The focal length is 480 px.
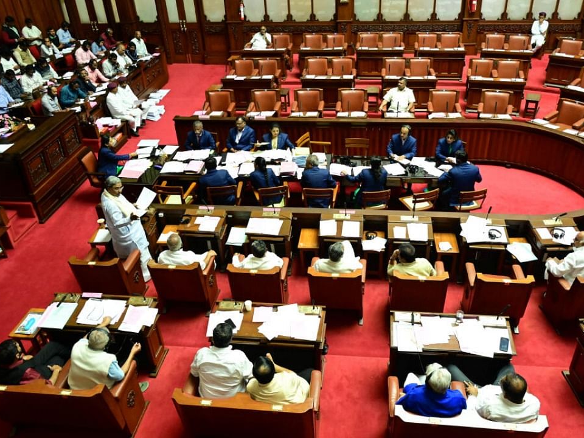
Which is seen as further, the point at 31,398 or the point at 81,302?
the point at 81,302

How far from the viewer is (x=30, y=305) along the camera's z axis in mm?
6503

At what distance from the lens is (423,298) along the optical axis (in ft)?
17.4

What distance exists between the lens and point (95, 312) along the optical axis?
5.08 m

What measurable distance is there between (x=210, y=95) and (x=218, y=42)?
5.99 m

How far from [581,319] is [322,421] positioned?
2.93m

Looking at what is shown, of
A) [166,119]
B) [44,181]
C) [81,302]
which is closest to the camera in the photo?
[81,302]

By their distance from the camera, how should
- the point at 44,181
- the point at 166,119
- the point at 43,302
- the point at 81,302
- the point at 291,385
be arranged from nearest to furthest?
the point at 291,385 < the point at 81,302 < the point at 43,302 < the point at 44,181 < the point at 166,119

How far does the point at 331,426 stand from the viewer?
14.9 ft

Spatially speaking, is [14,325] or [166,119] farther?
[166,119]

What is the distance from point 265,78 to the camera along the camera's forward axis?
37.7ft

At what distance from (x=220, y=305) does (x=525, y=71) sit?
998 centimetres

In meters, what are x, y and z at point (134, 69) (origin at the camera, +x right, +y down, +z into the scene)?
(-4.00, -3.81, 12.34)

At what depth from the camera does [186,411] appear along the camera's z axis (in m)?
3.99

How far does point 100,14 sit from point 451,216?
14.1 metres

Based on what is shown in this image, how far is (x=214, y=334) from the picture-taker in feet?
13.5

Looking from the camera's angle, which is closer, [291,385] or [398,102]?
[291,385]

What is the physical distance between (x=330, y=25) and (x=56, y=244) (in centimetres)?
1101

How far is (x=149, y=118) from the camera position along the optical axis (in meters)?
12.0

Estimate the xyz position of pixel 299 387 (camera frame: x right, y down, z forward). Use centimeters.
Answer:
(7, 145, 411)

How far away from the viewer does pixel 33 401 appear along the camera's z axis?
4.18 m

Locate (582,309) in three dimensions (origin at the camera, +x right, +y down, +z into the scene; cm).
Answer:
(323, 100, 516)

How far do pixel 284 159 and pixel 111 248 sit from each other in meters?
3.05
